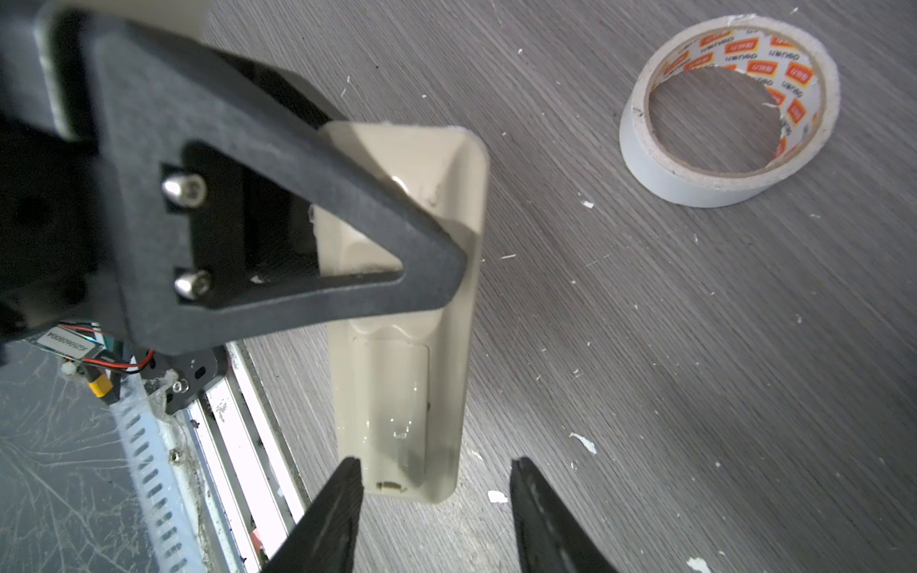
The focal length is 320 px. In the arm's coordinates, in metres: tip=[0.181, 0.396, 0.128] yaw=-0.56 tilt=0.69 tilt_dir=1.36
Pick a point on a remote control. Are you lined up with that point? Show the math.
Remote control: at (402, 387)
Where the gripper would land if lowered straight down: (447, 456)
Error right in the picture ≈ -0.010 m
Error up in the picture ≈ 0.023 m
Picture right, in the arm's axes = (cos(yaw), sin(yaw)) = (cos(-0.56), sin(-0.56)) = (0.847, -0.531)
Picture up, in the arm's axes = (-sin(yaw), cos(yaw)) = (0.531, 0.847)
Move = error right × picture right + error up × picture up = -0.010 × (0.847, -0.531) + 0.023 × (0.531, 0.847) = (0.004, 0.025) m
Target = tip + move = (0.181, 0.396) + (0.004, 0.025) = (0.185, 0.421) m
Length of the move = √(0.004² + 0.025²) = 0.025 m
Lined up (within 0.02 m)? 0.025 ≥ 0.02, so no
